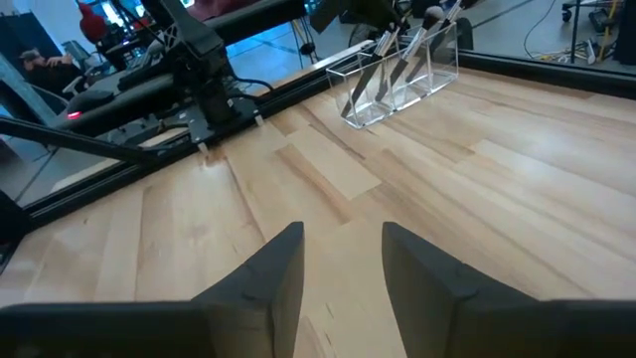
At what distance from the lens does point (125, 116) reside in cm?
78.8

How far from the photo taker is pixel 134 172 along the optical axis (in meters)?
0.52

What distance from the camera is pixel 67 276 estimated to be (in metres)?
0.37

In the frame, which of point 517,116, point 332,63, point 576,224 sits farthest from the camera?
point 332,63

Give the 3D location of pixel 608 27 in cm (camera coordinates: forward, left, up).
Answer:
(196.3, -180.0, 93.9)

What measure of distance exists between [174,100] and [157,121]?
69 millimetres

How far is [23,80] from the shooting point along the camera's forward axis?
3397mm

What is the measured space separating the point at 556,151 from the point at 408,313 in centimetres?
30.1

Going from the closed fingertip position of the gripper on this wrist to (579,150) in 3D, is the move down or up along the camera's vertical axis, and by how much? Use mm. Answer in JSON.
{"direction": "up", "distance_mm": 46}

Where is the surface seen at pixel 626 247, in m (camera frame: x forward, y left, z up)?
(0.211, -0.205, -0.044)

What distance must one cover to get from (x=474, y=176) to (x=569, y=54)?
2.38 m

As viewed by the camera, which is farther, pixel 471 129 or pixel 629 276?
pixel 471 129

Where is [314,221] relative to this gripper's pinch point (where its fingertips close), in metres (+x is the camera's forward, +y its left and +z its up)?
(0.212, 0.011, -0.022)

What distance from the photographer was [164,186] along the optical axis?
482 millimetres

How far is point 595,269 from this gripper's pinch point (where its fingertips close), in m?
0.20

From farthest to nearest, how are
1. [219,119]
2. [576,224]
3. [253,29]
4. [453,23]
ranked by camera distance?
[253,29]
[219,119]
[453,23]
[576,224]

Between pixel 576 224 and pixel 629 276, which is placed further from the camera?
pixel 576 224

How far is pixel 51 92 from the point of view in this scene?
10.923ft

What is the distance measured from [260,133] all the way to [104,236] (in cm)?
26.2

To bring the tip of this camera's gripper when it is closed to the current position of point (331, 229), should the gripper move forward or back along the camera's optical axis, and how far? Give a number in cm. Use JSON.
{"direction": "forward", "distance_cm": 19.6}

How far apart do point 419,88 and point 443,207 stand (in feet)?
0.74

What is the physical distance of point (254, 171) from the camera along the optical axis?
0.44m

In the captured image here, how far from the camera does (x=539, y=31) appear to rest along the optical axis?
2445 millimetres

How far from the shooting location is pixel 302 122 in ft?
1.68

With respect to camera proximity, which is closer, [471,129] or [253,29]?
[471,129]

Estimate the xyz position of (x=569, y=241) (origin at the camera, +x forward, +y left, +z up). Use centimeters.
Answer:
(22.5, -18.0, -4.2)

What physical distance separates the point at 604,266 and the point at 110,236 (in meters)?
0.50
